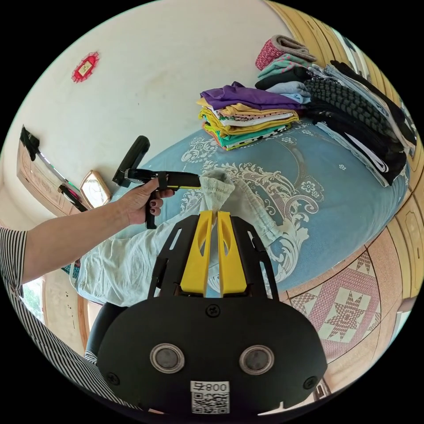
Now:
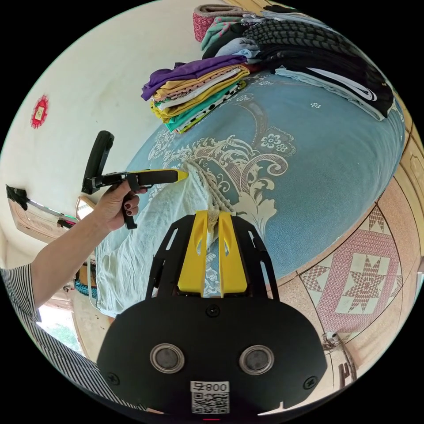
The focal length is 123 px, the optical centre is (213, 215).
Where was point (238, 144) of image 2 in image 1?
[283, 180]
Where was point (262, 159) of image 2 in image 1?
[301, 198]
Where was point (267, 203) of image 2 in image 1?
[303, 230]
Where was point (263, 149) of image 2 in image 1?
[302, 191]
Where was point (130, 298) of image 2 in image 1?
[137, 291]
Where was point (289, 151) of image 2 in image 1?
[319, 198]
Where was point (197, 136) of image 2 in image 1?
[243, 159]
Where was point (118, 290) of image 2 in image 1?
[120, 281]
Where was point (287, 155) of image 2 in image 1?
[318, 200]
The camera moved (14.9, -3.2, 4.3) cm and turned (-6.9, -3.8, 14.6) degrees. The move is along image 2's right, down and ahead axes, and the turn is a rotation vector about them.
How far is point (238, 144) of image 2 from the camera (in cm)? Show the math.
In image 1: (283, 180)
Lens distortion: too large to triangulate
Depth by eye ≈ 28.2 cm
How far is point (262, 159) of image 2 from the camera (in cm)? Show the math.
In image 1: (301, 198)
Lens distortion: too large to triangulate
Depth by eye ≈ 23.3 cm
